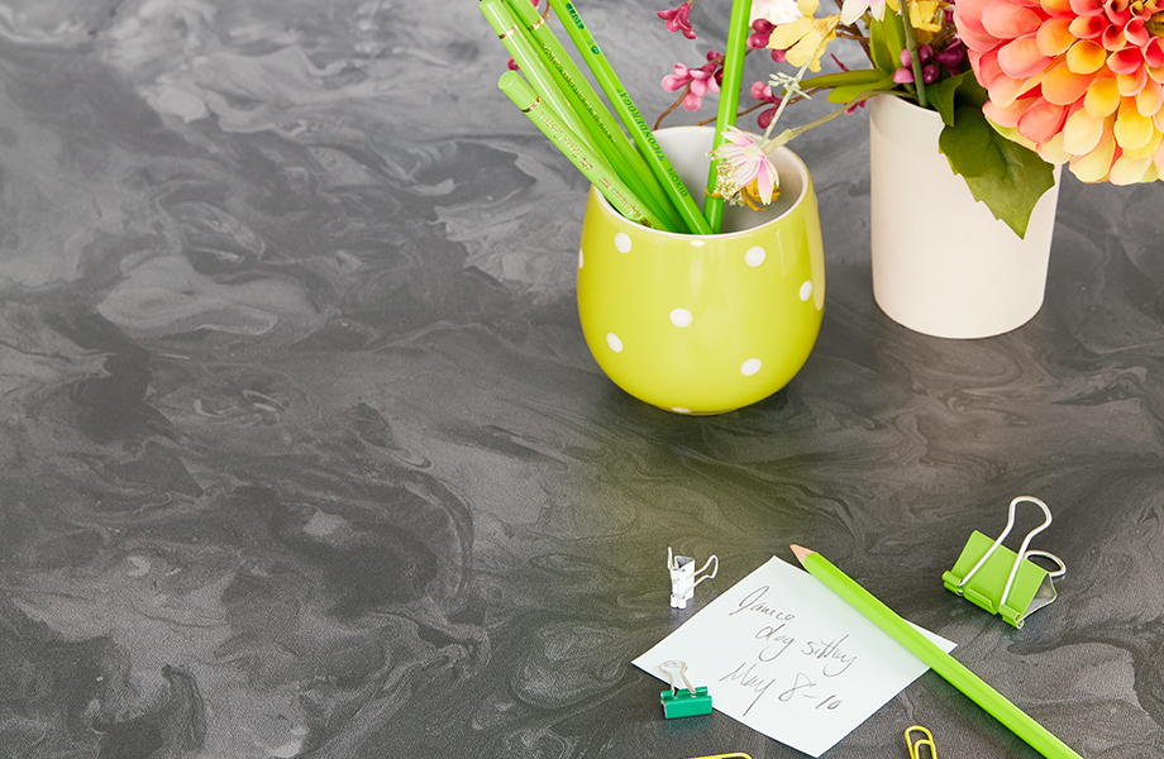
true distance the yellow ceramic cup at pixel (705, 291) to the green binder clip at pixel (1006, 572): 14.5 cm
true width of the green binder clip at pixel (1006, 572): 3.4 cm
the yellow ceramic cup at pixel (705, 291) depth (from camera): 63.9 cm
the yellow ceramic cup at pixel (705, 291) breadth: 9.9 cm
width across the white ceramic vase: 8.5 cm
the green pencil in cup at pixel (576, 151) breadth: 0.7 cm
